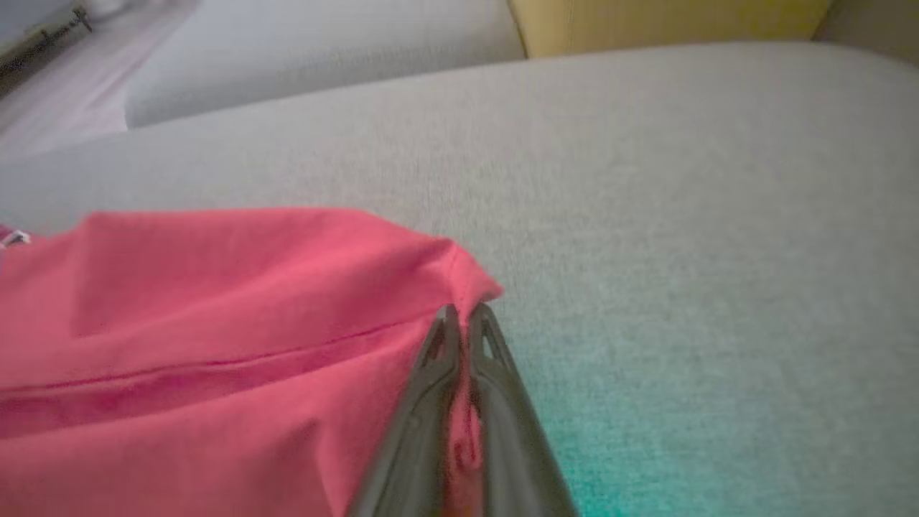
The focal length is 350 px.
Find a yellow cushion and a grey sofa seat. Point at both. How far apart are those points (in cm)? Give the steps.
Yellow cushion: at (566, 26), depth ≈ 37.4 cm
Grey sofa seat: at (671, 185), depth ≈ 16.7 cm
Gap across the image ≈ 23.4 cm
Depth gap = 37.4 - 16.7 = 20.7 cm
Distance = √(gap across the image² + depth gap²) = √(23.4² + 20.7²) = 31.2 cm
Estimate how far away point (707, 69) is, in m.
0.238
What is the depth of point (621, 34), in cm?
36.0
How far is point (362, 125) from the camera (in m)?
0.230
